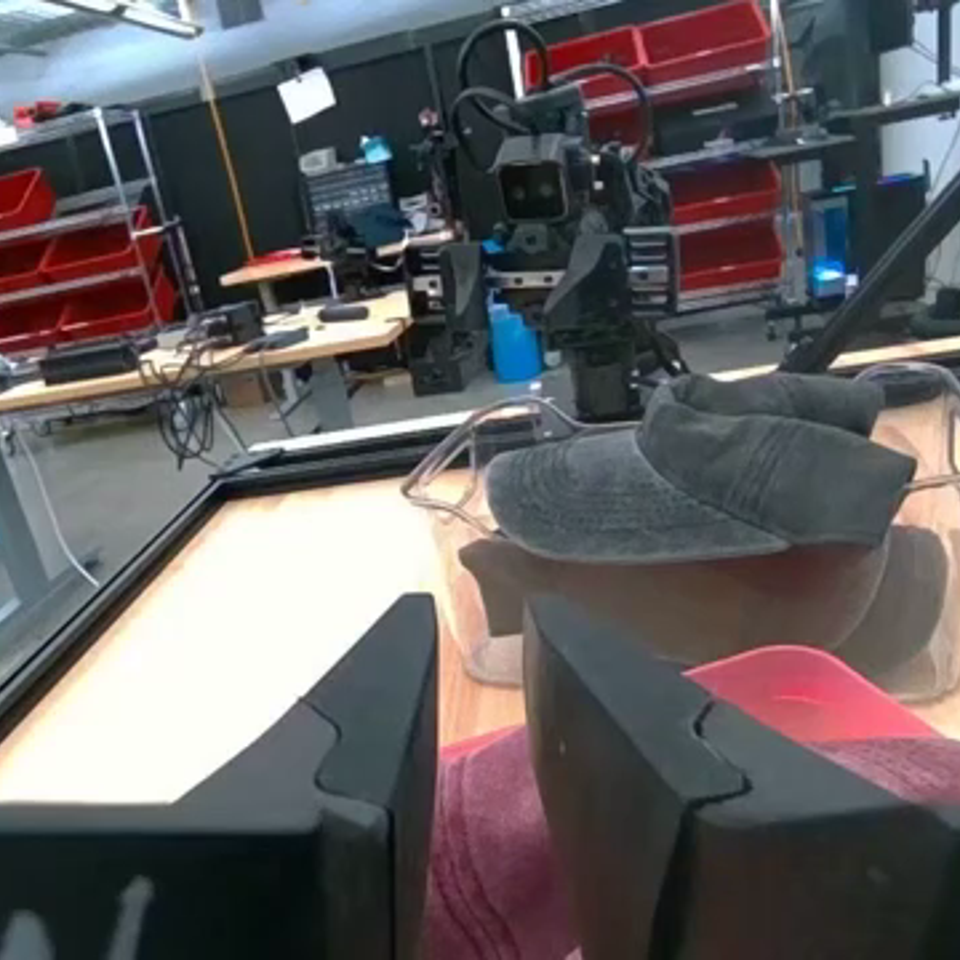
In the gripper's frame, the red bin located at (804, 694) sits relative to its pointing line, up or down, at eleven centimetres down.
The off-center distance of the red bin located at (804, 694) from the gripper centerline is thirteen centimetres right.
